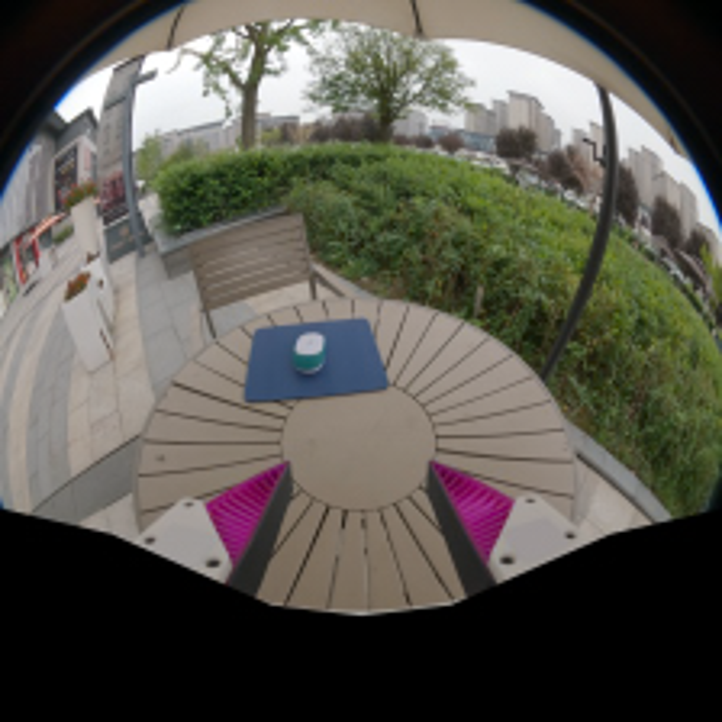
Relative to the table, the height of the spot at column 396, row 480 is 0.0 cm.
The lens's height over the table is 37.8 cm.
